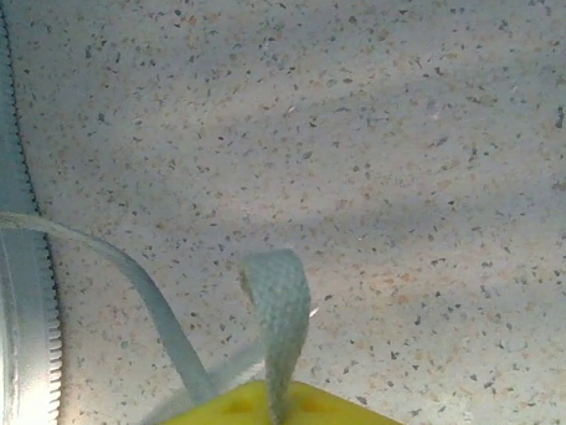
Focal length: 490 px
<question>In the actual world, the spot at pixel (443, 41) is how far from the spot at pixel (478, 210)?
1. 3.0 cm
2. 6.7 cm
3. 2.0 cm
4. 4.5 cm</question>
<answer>2</answer>
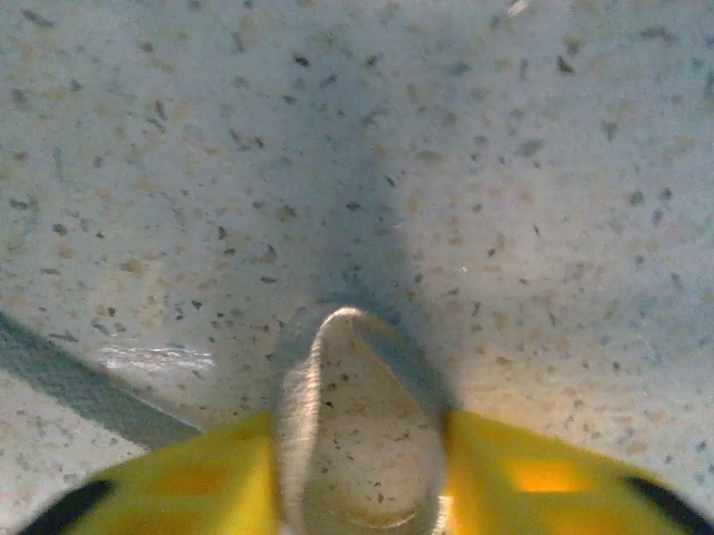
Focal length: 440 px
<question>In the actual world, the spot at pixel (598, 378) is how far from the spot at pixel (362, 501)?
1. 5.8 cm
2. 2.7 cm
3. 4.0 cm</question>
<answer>1</answer>
